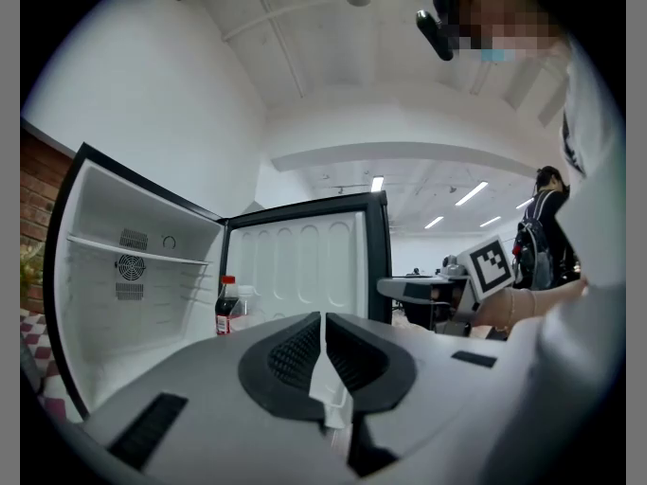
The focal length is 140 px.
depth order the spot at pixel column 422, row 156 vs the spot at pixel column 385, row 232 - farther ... spot at pixel column 422, row 156
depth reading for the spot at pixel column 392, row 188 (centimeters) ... 343.5
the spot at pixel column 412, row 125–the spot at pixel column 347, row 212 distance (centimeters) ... 154.9
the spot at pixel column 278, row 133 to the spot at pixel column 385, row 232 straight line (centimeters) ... 174.8
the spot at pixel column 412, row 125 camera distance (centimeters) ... 100.7
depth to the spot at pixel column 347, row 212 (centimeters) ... 23.1
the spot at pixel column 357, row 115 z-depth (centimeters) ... 114.8
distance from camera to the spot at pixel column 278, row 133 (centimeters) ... 134.0
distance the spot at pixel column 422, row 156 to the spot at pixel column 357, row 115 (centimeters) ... 77.9
